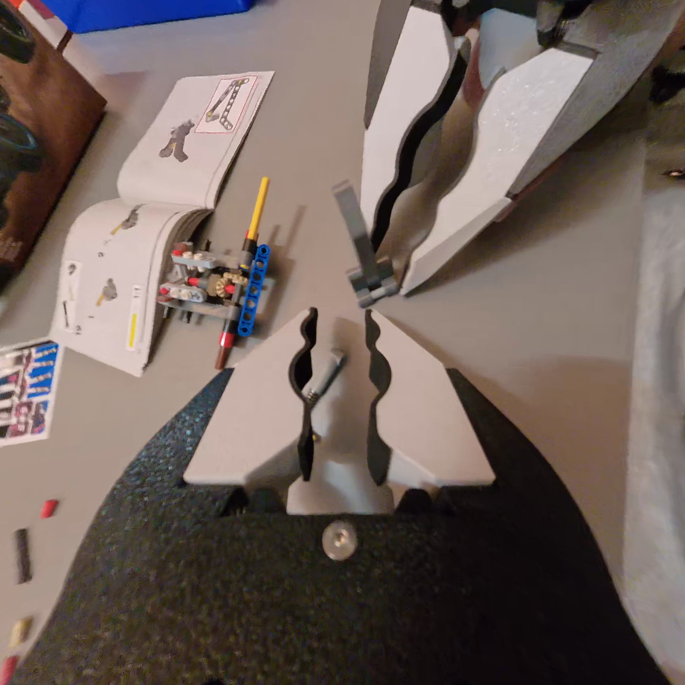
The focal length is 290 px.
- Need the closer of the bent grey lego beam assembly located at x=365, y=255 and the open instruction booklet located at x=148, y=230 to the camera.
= bent grey lego beam assembly
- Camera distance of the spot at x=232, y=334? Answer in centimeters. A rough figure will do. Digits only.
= 17
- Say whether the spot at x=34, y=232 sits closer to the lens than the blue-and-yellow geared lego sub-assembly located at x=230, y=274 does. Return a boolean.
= false
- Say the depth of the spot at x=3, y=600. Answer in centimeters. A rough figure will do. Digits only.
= 18
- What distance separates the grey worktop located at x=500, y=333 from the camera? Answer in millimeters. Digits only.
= 148
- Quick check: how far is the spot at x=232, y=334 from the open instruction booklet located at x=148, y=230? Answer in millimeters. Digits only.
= 101
